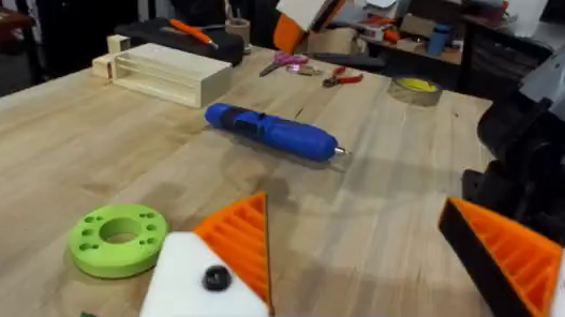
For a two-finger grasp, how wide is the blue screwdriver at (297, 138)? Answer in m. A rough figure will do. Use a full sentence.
The blue screwdriver at (297, 138) measures 0.04 m across.

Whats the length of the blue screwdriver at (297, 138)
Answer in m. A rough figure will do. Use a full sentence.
In real life, the blue screwdriver at (297, 138) is about 0.22 m long.

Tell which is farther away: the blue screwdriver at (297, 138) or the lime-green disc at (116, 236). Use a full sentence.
When the blue screwdriver at (297, 138) and the lime-green disc at (116, 236) are compared by camera distance, the farther is the blue screwdriver.

